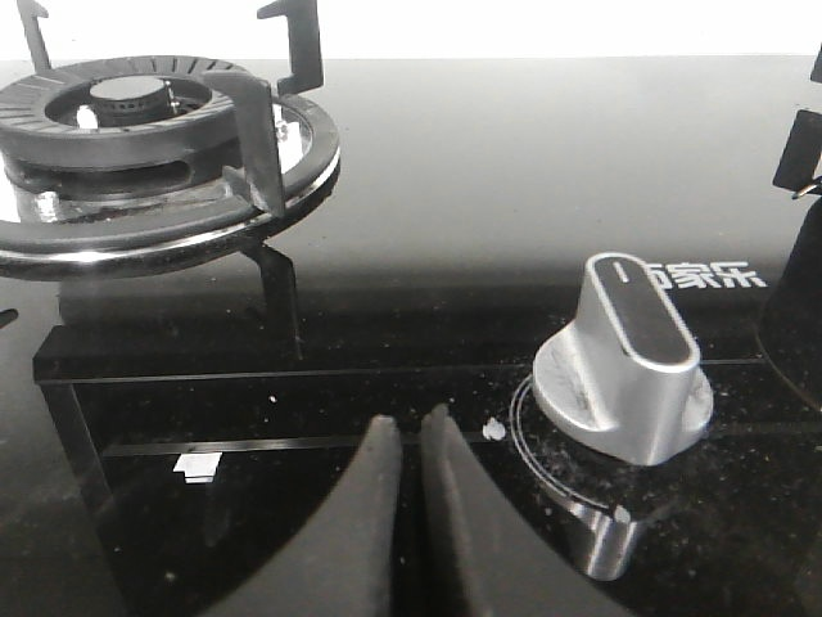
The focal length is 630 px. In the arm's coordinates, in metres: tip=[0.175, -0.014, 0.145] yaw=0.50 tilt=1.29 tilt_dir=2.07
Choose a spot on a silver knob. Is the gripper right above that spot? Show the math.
Silver knob: at (626, 364)
Where the gripper would land: (404, 573)
Offset right in the image ≈ 0.048 m
Offset up in the image ≈ 0.026 m
Image right, in the arm's axes = (cos(yaw), sin(yaw)) = (cos(0.50), sin(0.50)) = (0.878, 0.479)
Image up, in the arm's axes = (-sin(yaw), cos(yaw)) = (-0.479, 0.878)
Move = offset right * image right + offset up * image up = 0.048 * (0.878, 0.479) + 0.026 * (-0.479, 0.878) = (0.030, 0.046) m
Goal = tip + move = (0.175, -0.014) + (0.030, 0.046) = (0.205, 0.032) m
Length of the move = sqrt(0.030^2 + 0.046^2) = 0.055 m
Lined up (within 0.02 m)? 0.055 >= 0.02, so no
